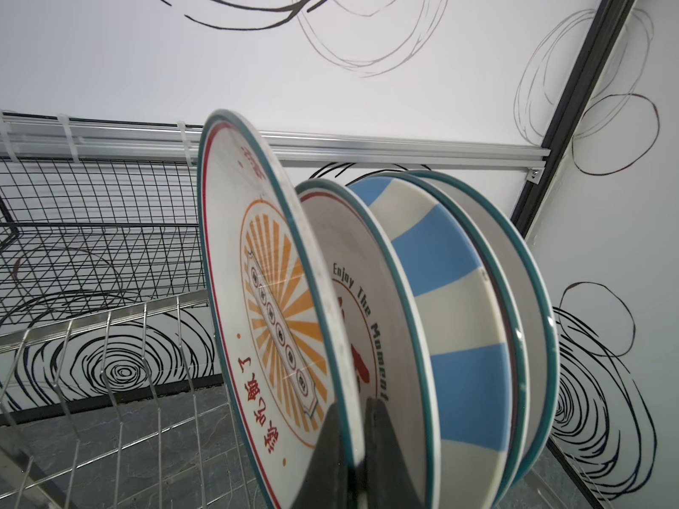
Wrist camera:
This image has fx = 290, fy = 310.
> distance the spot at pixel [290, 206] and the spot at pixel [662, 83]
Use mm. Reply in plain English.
The spot at pixel [662, 83] lies at a distance from the spot at pixel [290, 206] of about 583 millimeters.
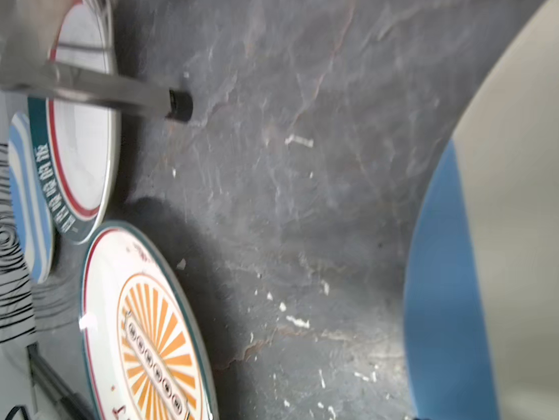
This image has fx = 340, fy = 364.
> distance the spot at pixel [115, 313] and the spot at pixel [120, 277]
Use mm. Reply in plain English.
The spot at pixel [120, 277] lies at a distance from the spot at pixel [115, 313] of about 37 millimeters.
